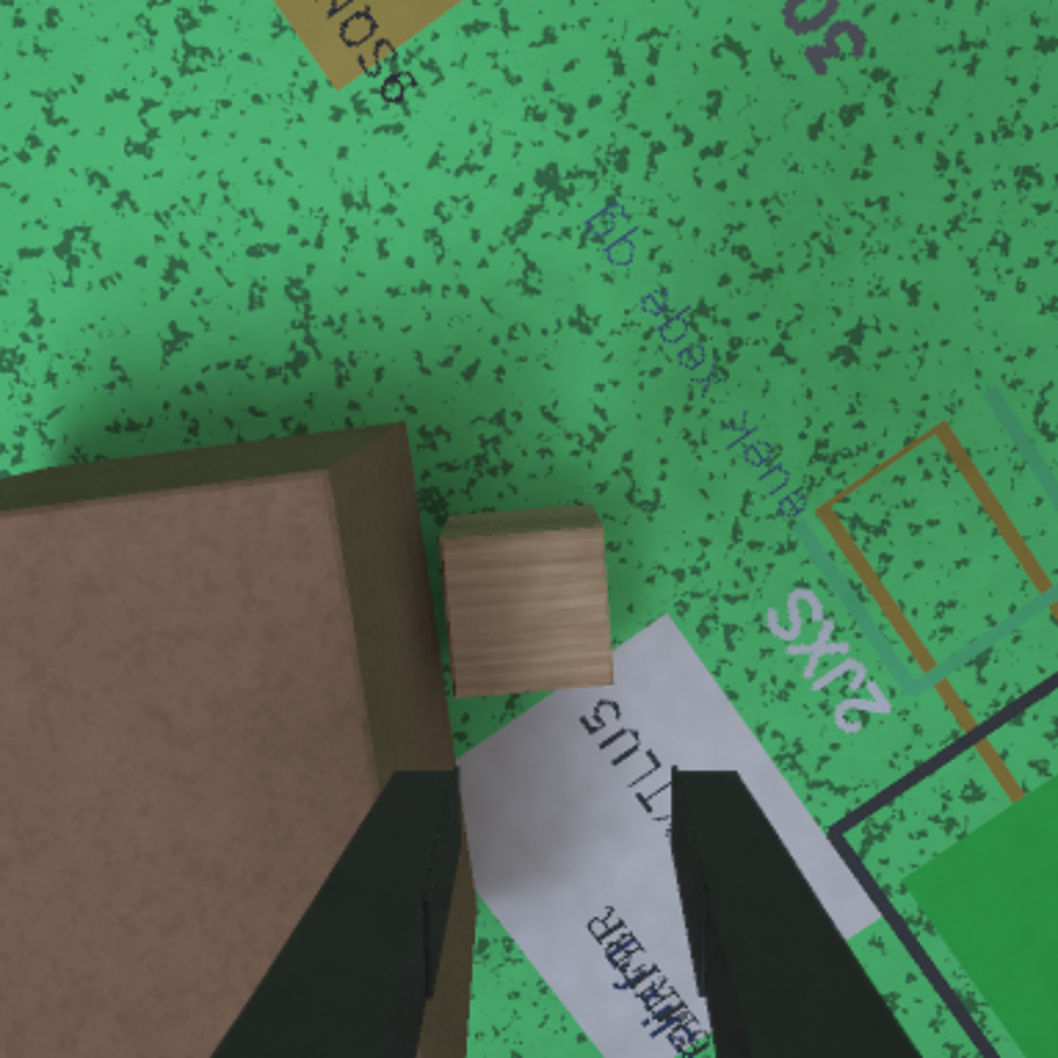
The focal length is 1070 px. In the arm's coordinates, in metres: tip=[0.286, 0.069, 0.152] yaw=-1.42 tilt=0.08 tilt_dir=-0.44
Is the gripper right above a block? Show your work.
Block: at (526, 600)
Going straight down, the gripper lands at: (548, 637)
Error right in the picture ≈ -0.004 m
Error up in the picture ≈ 0.008 m
Picture right, in the arm's axes = (cos(yaw), sin(yaw)) = (cos(-1.42), sin(-1.42)) = (0.150, -0.989)
Picture up, in the arm's axes = (-sin(yaw), cos(yaw)) = (0.989, 0.150)
Move = error right × picture right + error up × picture up = -0.004 × (0.150, -0.989) + 0.008 × (0.989, 0.150) = (0.007, 0.005) m
New position = tip + move = (0.286, 0.069) + (0.007, 0.005) = (0.293, 0.074) m
Length of the move = √(0.007² + 0.005²) = 0.009 m
Lined up (within 0.02 m)? 0.009 < 0.02, so yes
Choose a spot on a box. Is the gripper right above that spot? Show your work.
Box: at (92, 774)
Going straight down, the gripper lands at: (548, 637)
Error right in the picture ≈ -0.062 m
Error up in the picture ≈ 0.000 m
Picture right, in the arm's axes = (cos(yaw), sin(yaw)) = (cos(-1.42), sin(-1.42)) = (0.150, -0.989)
Picture up, in the arm's axes = (-sin(yaw), cos(yaw)) = (0.989, 0.150)
Move = error right × picture right + error up × picture up = -0.062 × (0.150, -0.989) + 0.000 × (0.989, 0.150) = (-0.009, 0.061) m
New position = tip + move = (0.286, 0.069) + (-0.009, 0.061) = (0.277, 0.130) m
Length of the move = √((-0.009)² + 0.061²) = 0.062 m
Lined up (within 0.02 m)? 0.062 ≥ 0.02, so no
